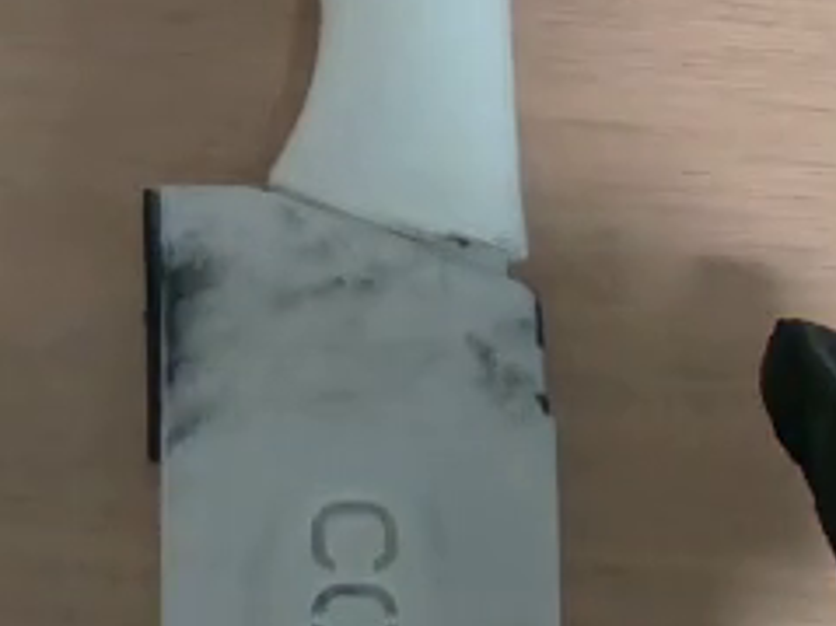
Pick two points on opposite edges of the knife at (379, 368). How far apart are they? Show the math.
True size ≈ 4.2 cm
Opposite edges: (153, 375), (545, 364)
Apparent size = √((545 − 153)² + (375 − 364)²) = 392 px
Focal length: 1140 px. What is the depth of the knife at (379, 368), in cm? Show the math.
Distance from the camera = focal length × true size / apparent size = 1140 × 4.2 / 392 = 12.2 cm
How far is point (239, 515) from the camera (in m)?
0.118
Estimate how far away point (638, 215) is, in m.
0.140
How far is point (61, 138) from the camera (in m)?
0.140
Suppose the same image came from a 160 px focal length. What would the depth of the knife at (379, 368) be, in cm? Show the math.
Distance from the camera = focal length × true size / apparent size = 160 × 4.2 / 392 = 1.7 cm
